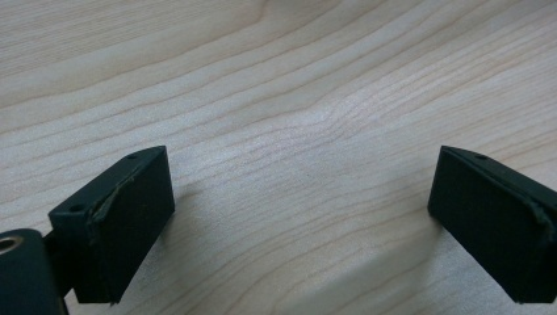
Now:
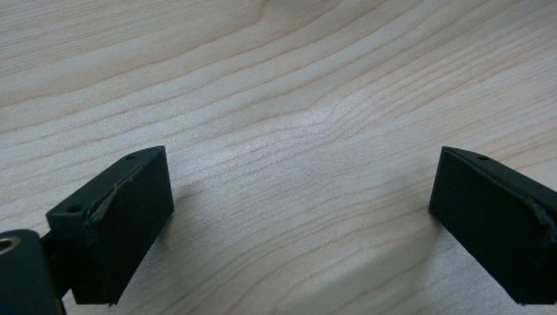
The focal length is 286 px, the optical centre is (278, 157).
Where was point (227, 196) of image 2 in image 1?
[227, 195]
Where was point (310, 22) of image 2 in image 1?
[311, 22]
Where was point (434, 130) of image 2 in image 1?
[435, 130]
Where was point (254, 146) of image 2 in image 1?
[254, 145]
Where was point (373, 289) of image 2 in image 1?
[373, 289]
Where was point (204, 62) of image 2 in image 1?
[204, 61]
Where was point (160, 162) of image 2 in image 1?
[162, 161]
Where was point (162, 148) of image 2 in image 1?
[163, 148]
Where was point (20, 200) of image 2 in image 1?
[22, 199]
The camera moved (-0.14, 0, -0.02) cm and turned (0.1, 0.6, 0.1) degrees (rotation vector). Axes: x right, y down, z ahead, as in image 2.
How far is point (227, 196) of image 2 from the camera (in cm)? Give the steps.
Match in image 1: (227, 195)
Lens distortion: small
With the camera's turn undone = (227, 195) rotated by (-0.1, -0.6, -0.1) degrees = (224, 196)
Disparity in x = 224 - 227 = -3 px, too small to triangulate
Depth: about 12.9 cm
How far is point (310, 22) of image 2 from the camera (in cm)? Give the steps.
Match in image 1: (311, 22)
Lens distortion: small
With the camera's turn undone = (311, 22) rotated by (-0.1, -0.6, -0.1) degrees = (308, 23)
Disparity in x = 308 - 310 = -2 px, too small to triangulate
Depth: about 16.9 cm
